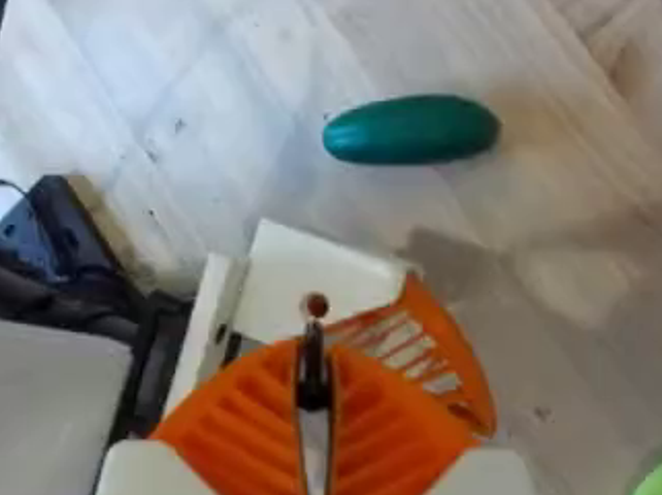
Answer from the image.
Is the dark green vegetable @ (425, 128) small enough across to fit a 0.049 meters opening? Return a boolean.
True

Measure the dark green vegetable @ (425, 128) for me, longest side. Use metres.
0.089

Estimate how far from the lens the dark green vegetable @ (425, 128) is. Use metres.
0.377

